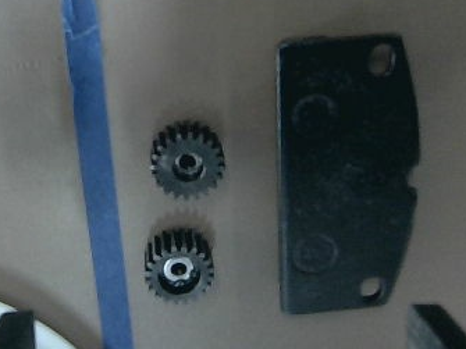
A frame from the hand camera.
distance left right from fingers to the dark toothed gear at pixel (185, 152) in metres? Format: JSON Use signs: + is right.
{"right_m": -0.007}
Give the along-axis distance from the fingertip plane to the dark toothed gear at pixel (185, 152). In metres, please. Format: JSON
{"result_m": 0.029}
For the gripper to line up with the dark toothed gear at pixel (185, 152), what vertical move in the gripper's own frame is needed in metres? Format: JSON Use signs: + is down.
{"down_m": -0.038}
